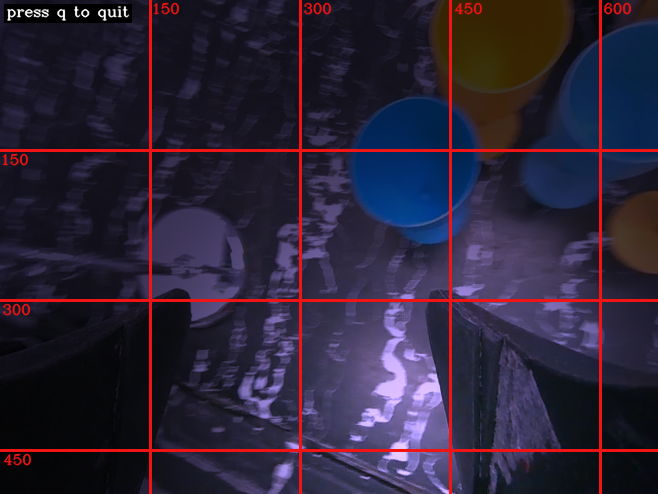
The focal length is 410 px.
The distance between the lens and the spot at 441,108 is 25.7 centimetres.
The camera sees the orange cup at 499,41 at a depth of 29.7 centimetres.
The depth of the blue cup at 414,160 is 30.7 centimetres.
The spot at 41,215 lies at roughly 56.2 centimetres from the camera.
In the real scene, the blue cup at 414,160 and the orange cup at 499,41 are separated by 10.6 centimetres, point to point.
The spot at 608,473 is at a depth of 6.2 centimetres.
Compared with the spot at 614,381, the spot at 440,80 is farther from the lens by 22.8 centimetres.
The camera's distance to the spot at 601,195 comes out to 37.0 centimetres.
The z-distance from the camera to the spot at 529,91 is 25.7 centimetres.
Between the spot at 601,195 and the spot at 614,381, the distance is 38.0 centimetres.
